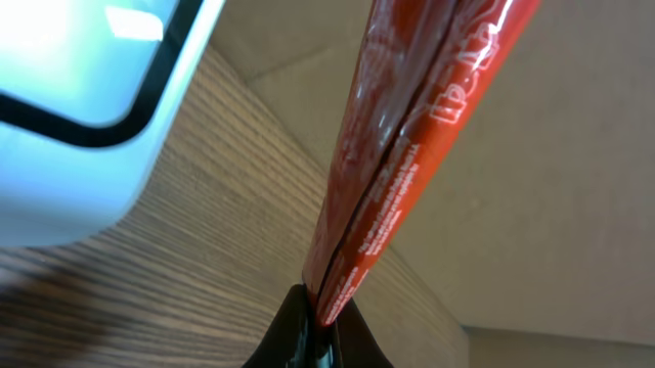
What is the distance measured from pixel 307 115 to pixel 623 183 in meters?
0.241

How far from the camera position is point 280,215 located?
0.781ft

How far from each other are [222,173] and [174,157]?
3.2 cm

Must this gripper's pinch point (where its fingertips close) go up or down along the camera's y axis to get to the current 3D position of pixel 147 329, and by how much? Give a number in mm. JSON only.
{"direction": "down", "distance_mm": 33}

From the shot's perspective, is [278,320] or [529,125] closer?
[278,320]

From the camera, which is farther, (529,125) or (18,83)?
(529,125)

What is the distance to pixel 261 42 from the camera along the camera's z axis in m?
0.209

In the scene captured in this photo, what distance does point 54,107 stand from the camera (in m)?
0.079

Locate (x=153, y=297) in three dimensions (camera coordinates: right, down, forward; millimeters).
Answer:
(-81, 55, 156)

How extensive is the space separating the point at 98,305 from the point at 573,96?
0.879ft

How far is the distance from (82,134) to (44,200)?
0.067ft

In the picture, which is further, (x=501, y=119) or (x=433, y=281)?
(x=433, y=281)

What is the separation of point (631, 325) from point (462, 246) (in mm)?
315

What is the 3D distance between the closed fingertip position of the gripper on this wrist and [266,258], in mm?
133

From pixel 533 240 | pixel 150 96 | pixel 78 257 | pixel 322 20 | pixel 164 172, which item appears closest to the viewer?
pixel 150 96

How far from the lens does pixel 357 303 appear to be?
1.008 feet

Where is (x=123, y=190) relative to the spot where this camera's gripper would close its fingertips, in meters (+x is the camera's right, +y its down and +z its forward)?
(-0.059, -0.033, 0.002)

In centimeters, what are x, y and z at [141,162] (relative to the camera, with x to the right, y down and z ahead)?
(-5.4, -0.6, 9.7)

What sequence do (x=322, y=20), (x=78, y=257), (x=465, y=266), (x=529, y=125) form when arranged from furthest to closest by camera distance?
(x=465, y=266)
(x=529, y=125)
(x=322, y=20)
(x=78, y=257)

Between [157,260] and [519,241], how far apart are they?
340 millimetres

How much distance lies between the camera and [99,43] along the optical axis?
0.083 m

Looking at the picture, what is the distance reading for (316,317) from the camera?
7.7 cm

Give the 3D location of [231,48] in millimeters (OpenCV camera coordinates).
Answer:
(-60, -87, 215)

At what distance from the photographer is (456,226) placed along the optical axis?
345mm

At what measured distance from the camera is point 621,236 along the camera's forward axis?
0.298 m

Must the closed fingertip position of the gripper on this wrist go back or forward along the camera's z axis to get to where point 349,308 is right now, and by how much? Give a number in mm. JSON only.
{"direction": "back", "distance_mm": 18}

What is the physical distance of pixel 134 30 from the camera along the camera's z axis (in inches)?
3.53
